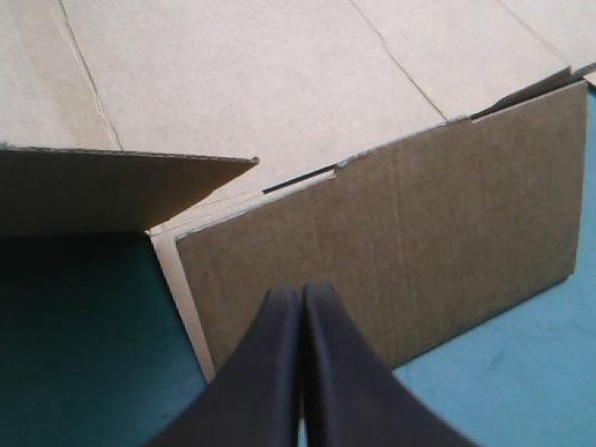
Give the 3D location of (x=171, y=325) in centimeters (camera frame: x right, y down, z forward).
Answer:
(-5.6, 4.5, 26.0)

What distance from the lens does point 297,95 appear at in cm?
34.0

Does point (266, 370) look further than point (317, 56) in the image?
No

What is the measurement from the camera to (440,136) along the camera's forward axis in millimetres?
220

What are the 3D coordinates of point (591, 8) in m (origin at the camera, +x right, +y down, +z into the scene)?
(0.216, -0.158, 0.413)

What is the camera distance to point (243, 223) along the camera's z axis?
8.02 inches

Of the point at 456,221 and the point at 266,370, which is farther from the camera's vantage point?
the point at 456,221

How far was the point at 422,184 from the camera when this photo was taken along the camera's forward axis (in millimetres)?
227

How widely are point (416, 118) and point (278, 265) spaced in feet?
0.55

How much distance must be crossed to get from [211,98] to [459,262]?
170mm

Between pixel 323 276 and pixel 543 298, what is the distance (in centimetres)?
12.6

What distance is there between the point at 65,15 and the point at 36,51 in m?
0.04

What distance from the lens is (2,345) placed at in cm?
24.8

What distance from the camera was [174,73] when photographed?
33.8 cm

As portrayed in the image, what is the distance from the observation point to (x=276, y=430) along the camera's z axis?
7.1cm

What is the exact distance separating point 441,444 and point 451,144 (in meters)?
0.17

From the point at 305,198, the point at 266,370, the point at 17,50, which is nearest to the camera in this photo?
the point at 266,370

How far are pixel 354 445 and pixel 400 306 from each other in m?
0.19

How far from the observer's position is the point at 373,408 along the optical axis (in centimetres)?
7.6

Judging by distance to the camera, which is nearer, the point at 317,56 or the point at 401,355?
the point at 401,355

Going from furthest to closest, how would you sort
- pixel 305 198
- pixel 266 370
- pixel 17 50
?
1. pixel 17 50
2. pixel 305 198
3. pixel 266 370

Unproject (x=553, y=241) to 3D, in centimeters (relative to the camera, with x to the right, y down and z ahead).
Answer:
(12.1, 0.8, 27.4)

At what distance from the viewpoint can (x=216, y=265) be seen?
0.673 feet
